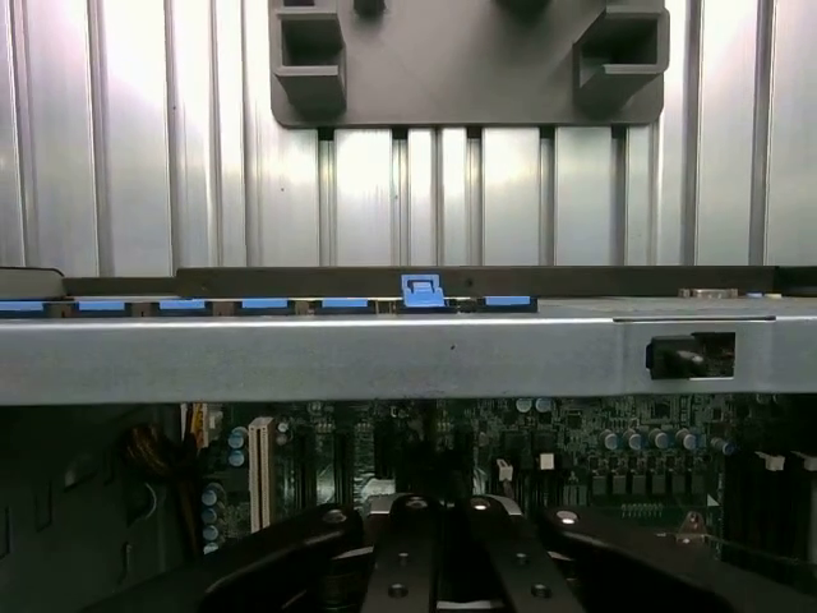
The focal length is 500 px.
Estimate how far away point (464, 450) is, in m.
0.258
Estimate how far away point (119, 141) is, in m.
0.266
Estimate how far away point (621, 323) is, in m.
0.106
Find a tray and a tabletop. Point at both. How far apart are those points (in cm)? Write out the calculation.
Tray: at (467, 64), depth: about 26.4 cm
Tabletop: at (153, 152), depth: about 26.7 cm
Gap across the image: about 17.4 cm
Depth gap = 26.7 - 26.4 = 0.3 cm
Total distance = sqrt(gap across the image^2 + depth gap^2) = sqrt(17.4^2 + 0.3^2) = 17.4 cm
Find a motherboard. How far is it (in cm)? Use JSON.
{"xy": [575, 441], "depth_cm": 26.1}
